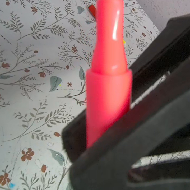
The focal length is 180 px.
Prompt: What's the distance to the pink pen at (108,102) from the camera position?
(A) 5.7 centimeters (B) 8.2 centimeters
Response: (A) 5.7 centimeters

Prompt: What's the camera's distance to pixel (72,21)?
(A) 43.2 centimeters (B) 79.6 centimeters
Response: (A) 43.2 centimeters

Prompt: If I drew a straight line from the pink pen at (108,102) to pixel (181,38), how long would it be?
(A) 4.9 centimeters (B) 1.1 centimeters (C) 2.3 centimeters (D) 0.5 centimeters
Response: (A) 4.9 centimeters

